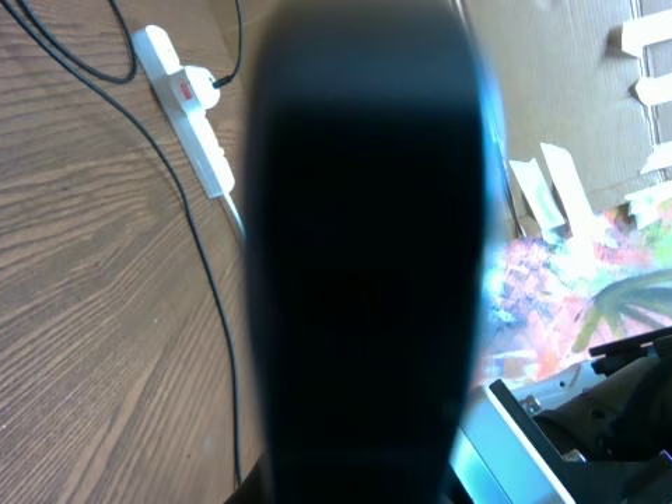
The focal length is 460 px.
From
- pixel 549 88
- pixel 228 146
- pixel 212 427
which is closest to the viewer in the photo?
pixel 212 427

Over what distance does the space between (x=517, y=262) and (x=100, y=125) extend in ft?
3.003

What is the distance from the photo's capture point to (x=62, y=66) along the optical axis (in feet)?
1.254

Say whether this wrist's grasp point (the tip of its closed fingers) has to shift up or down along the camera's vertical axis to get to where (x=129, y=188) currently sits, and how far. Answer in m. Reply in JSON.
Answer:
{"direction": "up", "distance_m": 0.092}

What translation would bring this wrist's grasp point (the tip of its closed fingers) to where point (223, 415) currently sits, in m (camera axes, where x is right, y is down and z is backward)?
(-0.111, 0.124, -0.348)

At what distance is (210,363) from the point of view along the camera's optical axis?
17.90 inches

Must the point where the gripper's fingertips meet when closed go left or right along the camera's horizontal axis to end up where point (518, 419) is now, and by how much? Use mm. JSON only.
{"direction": "right", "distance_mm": 53}

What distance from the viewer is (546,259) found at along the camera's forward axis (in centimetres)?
104.8

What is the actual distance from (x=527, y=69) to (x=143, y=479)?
0.929 m

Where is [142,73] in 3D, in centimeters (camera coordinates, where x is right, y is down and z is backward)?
(-21.7, -20.0, -51.3)

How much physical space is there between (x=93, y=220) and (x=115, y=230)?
0.079 ft

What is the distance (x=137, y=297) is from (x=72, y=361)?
0.090 m

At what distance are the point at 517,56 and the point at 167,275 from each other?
2.609 feet

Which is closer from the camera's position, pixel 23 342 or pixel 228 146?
pixel 23 342

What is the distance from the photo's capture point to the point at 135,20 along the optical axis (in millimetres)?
539

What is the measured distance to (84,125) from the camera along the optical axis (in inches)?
15.21

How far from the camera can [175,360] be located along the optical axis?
400 mm

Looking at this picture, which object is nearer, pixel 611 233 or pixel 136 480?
pixel 136 480

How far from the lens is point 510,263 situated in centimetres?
105.4

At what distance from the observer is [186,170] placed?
0.543 meters

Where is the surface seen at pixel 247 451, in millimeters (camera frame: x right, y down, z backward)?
(-90, 203, -463)

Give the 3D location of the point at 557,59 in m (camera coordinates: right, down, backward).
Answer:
(0.437, -0.379, -0.878)

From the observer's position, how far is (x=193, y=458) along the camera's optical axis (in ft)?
1.244

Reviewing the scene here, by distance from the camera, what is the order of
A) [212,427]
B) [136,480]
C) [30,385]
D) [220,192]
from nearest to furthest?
1. [30,385]
2. [136,480]
3. [212,427]
4. [220,192]

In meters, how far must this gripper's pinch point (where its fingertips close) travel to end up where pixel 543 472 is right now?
0.068

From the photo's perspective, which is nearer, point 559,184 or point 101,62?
point 101,62

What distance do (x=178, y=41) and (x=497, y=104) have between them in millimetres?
616
